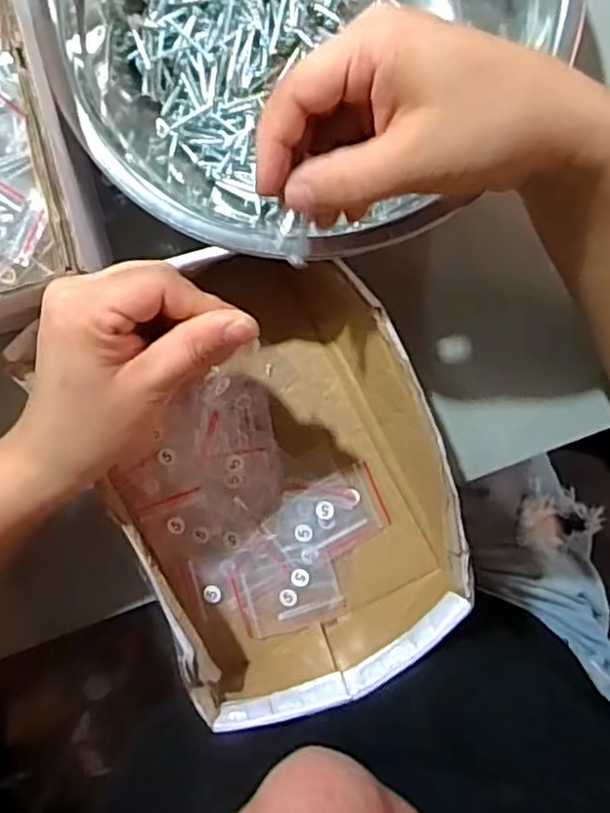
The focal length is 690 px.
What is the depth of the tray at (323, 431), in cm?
36.7
